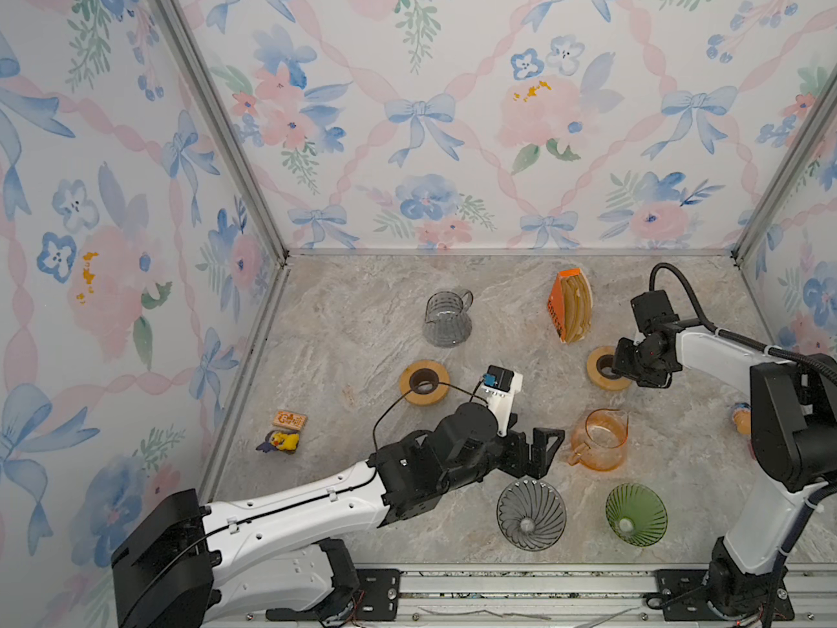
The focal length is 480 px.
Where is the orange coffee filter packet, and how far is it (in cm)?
(571, 299), 104.8 cm
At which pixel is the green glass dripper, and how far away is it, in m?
(638, 515), 0.825 m
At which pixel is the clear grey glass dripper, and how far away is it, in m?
(530, 516), 0.818 m
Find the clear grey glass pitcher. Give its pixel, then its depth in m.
(446, 323), 1.008 m
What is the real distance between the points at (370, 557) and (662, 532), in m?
0.471
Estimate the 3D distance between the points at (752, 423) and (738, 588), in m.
0.270
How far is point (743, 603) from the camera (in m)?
0.688
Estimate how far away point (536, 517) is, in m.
0.813
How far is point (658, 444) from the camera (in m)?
0.928
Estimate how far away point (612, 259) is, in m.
1.240
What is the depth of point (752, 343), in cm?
60.6
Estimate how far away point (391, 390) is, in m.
0.993
